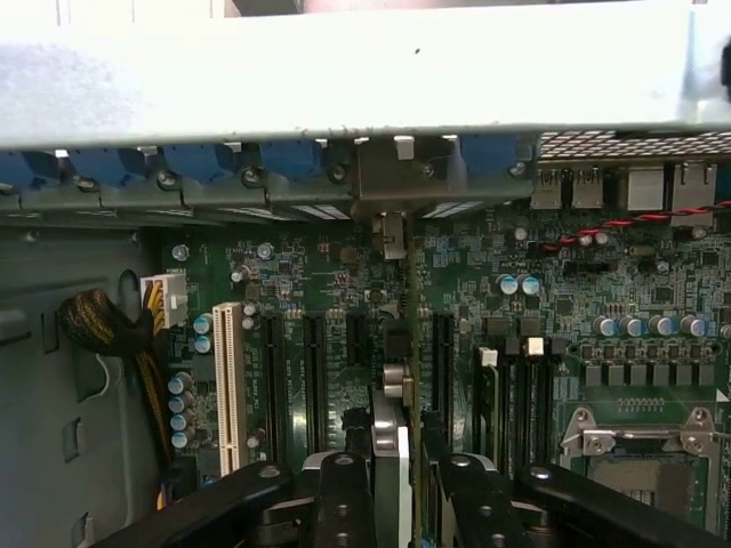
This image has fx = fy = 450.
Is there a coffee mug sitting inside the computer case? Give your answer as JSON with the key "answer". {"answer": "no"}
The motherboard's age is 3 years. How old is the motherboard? The motherboard is 3 years old.
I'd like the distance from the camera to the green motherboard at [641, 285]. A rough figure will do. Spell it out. Two hundred ten millimetres.
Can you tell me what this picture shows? It shows a robot gripper reaching into an open computer case with a green motherboard, expansion slots, a CPU socket and some cables inside.
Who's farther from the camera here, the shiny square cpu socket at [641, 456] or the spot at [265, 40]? The shiny square cpu socket at [641, 456].
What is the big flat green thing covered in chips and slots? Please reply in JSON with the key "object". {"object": "motherboard"}
